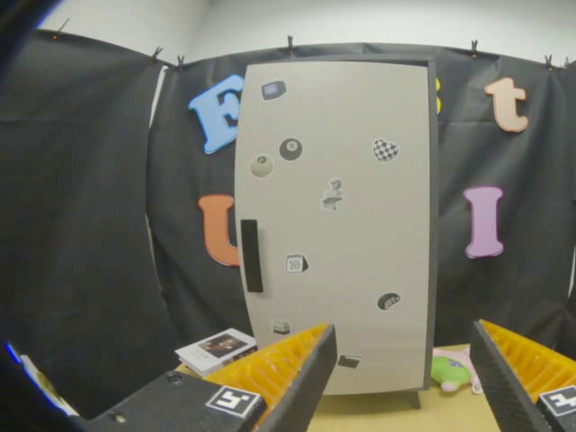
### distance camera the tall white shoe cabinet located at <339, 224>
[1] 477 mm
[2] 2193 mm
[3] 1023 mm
[1]

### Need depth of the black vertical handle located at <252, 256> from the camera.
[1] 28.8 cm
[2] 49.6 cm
[2]

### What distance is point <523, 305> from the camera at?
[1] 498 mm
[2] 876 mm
[2]

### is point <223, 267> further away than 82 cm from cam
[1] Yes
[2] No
[1]

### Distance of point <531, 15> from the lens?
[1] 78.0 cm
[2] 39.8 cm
[1]

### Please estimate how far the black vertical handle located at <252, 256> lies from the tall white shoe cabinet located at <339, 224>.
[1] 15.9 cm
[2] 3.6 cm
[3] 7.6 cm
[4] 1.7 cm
[1]

